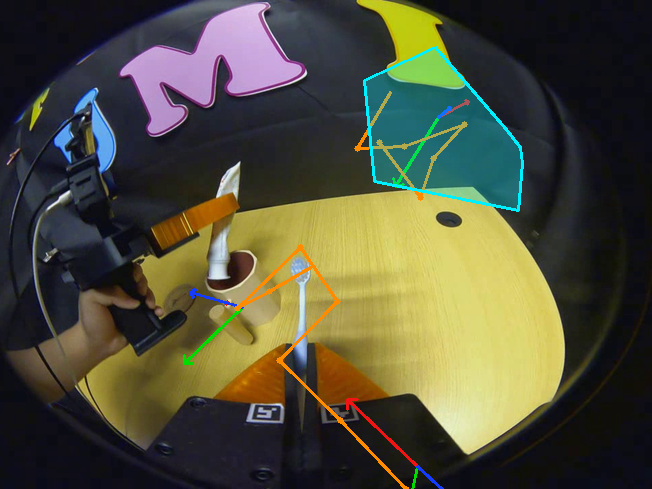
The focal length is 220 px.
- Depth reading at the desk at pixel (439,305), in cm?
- approximately 24.9 cm
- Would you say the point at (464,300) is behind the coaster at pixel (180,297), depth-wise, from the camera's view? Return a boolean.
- false
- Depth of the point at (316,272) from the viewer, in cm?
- approximately 34.3 cm
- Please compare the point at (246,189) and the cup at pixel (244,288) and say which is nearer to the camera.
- the cup at pixel (244,288)
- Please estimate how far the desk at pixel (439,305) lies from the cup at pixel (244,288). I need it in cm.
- approximately 24.8 cm
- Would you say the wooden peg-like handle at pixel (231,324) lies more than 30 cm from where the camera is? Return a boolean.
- false
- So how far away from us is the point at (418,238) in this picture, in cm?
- approximately 35.5 cm
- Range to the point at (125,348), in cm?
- approximately 25.3 cm
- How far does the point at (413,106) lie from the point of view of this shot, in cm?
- approximately 30.7 cm
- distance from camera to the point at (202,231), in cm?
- approximately 55.5 cm
